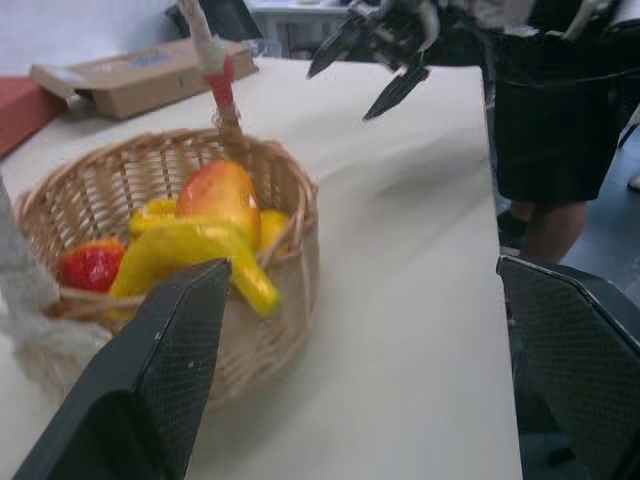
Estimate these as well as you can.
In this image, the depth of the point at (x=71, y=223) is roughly 28.5 cm.
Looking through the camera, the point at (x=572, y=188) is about 84.8 cm away.
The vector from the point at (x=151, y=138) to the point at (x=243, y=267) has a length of 17.5 cm.
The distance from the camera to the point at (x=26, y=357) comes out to 17.0 cm.
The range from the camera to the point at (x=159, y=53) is 75.5 cm.
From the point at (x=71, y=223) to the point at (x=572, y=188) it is 92.7 cm.
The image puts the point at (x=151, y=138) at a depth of 30.5 cm.
